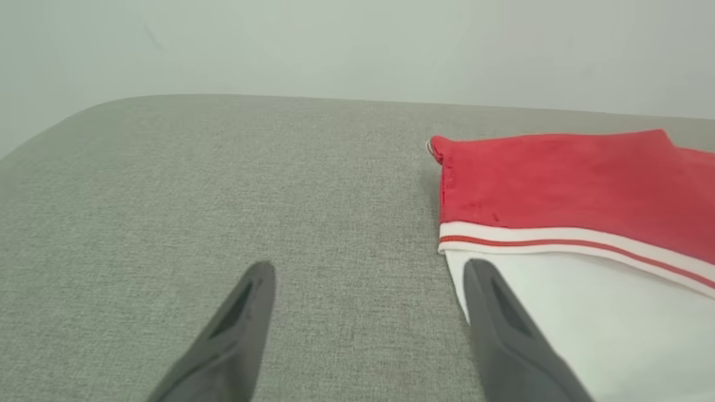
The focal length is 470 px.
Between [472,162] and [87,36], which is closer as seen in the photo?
[472,162]

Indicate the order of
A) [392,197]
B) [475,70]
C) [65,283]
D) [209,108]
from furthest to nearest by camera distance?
[475,70], [209,108], [392,197], [65,283]

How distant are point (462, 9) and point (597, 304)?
0.505 m

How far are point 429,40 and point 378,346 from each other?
52.3cm

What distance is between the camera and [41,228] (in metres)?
0.287

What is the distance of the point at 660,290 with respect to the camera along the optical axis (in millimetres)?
208

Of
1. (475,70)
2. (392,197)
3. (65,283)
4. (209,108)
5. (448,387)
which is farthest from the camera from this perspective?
(475,70)

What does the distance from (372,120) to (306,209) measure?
161 millimetres

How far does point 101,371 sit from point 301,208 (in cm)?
14.3

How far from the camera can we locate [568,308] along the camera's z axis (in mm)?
211

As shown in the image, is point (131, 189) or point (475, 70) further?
point (475, 70)

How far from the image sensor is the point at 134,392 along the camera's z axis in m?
0.190

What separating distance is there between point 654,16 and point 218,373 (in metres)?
0.714

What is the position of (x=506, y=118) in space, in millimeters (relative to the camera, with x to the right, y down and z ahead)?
(137, -75, 431)

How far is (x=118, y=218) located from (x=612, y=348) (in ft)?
0.941

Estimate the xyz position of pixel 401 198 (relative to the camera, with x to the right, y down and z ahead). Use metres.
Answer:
(0.029, -0.001, 0.300)

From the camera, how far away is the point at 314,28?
2.111 ft

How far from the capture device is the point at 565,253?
233 mm

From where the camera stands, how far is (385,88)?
26.44 inches

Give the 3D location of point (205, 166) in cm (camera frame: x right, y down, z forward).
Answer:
(-11.1, -2.4, 34.4)

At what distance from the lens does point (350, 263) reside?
248 mm

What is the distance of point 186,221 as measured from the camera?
0.932ft

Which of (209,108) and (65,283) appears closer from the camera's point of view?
(65,283)
